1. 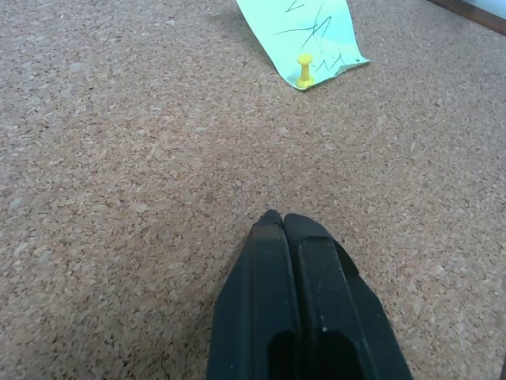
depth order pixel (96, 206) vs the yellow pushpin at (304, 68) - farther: The yellow pushpin at (304, 68)
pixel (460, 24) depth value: 8.5 in
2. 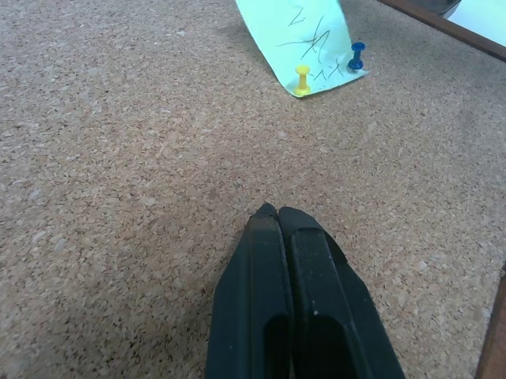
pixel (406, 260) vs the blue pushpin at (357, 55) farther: The blue pushpin at (357, 55)
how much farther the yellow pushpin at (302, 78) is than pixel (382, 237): 1.3 in
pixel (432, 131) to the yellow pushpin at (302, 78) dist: 2.7 in
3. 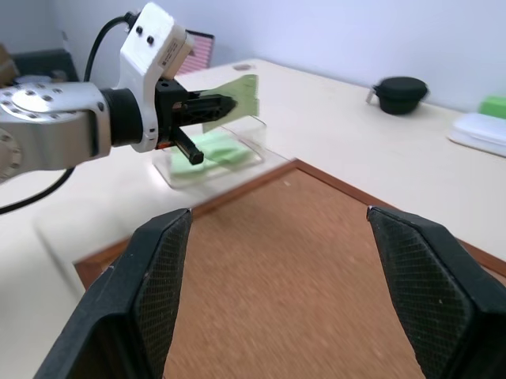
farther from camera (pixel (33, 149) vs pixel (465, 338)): Pixel (33, 149)
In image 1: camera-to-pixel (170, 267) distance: 3.7 in
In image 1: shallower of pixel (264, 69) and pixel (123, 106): Pixel (123, 106)
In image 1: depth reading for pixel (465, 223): 4.7 in
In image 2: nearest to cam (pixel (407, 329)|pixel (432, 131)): Pixel (407, 329)
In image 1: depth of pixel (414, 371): 3.4 in
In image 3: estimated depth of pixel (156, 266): 2.6 in
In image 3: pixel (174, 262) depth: 3.2 in
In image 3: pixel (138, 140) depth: 10.1 in
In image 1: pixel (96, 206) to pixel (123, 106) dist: 1.8 in
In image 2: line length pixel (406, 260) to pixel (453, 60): 6.4 in
